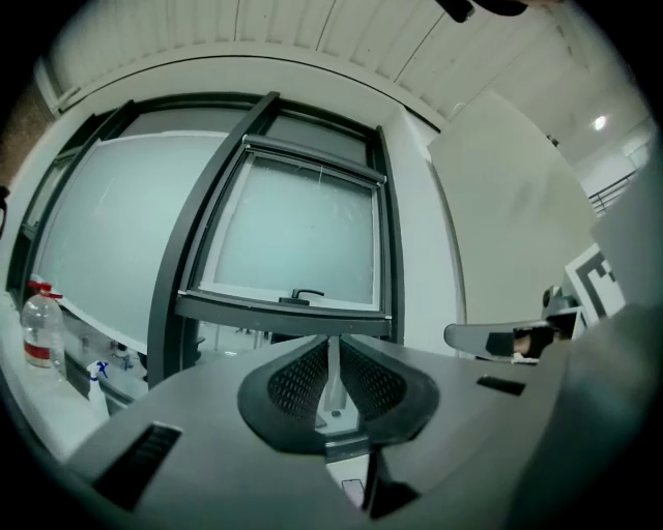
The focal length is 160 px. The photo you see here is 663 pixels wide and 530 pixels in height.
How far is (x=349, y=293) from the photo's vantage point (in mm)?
689

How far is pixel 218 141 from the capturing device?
2.105 feet

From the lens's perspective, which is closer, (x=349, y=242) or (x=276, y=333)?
(x=276, y=333)

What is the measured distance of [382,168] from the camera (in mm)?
931

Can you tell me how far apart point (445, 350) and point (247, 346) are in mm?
721

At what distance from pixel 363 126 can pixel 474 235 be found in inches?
51.42

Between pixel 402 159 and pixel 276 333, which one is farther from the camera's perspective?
pixel 402 159

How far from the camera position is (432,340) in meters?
0.455

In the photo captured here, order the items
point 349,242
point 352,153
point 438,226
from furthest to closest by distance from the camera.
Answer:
1. point 352,153
2. point 349,242
3. point 438,226

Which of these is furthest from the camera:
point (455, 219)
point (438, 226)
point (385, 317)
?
point (385, 317)

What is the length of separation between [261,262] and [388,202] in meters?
0.715

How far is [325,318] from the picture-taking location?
569 mm

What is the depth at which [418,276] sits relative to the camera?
0.590 meters

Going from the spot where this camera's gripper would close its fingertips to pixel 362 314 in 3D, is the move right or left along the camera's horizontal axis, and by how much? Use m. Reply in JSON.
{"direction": "right", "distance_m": 0.114}

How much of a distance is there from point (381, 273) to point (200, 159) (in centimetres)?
110.2

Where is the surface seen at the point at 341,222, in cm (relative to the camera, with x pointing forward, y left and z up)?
(77.7, -4.6, 20.7)

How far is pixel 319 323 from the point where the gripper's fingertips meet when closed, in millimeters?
480

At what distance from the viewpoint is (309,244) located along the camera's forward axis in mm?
688

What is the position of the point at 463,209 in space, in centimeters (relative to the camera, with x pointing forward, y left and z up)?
(41.2, -43.4, 17.6)

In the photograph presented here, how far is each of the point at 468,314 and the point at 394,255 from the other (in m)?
0.411

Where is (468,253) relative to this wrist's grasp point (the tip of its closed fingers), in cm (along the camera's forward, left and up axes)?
(27.5, -40.5, 8.2)

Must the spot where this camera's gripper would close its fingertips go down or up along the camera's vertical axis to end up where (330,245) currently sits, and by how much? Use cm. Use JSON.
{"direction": "up", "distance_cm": 13.2}

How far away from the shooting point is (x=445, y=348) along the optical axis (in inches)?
15.56

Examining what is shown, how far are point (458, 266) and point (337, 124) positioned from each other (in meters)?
1.378

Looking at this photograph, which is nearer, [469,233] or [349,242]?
[469,233]

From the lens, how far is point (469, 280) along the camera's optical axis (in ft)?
1.212

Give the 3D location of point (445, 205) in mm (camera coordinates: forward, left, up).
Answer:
(523, -454, 229)
